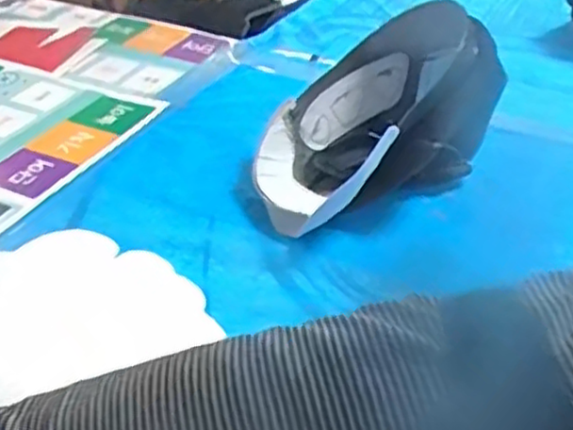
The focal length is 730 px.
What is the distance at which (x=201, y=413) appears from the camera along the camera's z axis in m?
0.232

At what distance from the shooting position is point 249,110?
0.916 meters

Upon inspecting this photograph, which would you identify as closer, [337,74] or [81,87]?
[337,74]

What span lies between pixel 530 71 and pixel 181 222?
56.1cm

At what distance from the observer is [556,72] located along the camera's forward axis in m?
1.026

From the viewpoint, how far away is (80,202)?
78.0 centimetres

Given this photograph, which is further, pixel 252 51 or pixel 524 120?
pixel 252 51

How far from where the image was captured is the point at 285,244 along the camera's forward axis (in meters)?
0.713

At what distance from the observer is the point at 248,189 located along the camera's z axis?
2.651 feet

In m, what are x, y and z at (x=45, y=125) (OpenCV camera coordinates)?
(-0.288, -0.106, 0.865)

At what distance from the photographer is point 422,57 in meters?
0.827

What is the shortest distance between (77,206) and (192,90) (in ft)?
0.907

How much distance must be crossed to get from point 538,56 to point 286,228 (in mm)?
562

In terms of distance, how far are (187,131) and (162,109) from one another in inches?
2.81

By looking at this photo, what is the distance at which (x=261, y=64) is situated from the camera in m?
1.103

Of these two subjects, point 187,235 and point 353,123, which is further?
point 353,123

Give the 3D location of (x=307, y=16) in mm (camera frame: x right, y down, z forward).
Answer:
(35, -331, 1223)

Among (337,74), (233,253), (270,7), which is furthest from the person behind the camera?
(270,7)

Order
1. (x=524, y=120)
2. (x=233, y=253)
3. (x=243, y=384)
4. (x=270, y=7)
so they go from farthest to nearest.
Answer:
(x=270, y=7) → (x=524, y=120) → (x=233, y=253) → (x=243, y=384)

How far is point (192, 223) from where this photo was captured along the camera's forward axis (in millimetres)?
736

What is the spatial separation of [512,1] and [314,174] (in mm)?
694

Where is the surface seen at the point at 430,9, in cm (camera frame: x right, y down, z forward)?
(15.6, -22.2, 79.8)

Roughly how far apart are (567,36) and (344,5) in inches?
14.66
